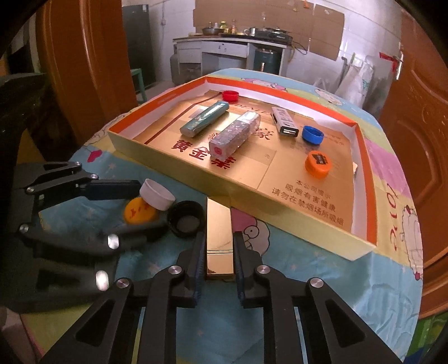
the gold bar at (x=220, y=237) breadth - 1.7 cm
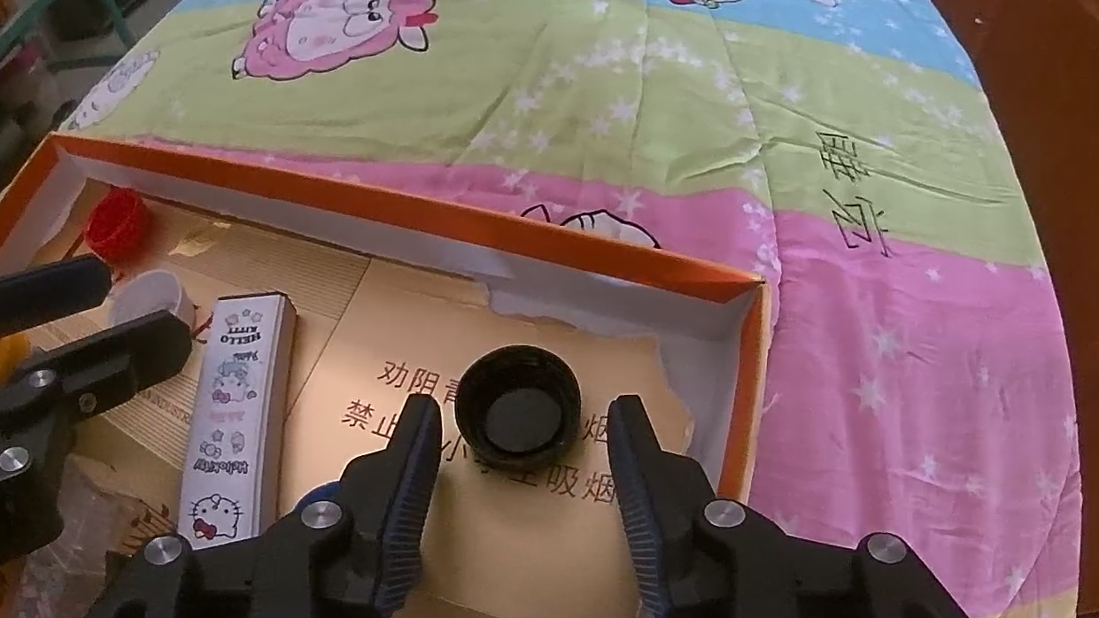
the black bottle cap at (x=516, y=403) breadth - 2.9 cm
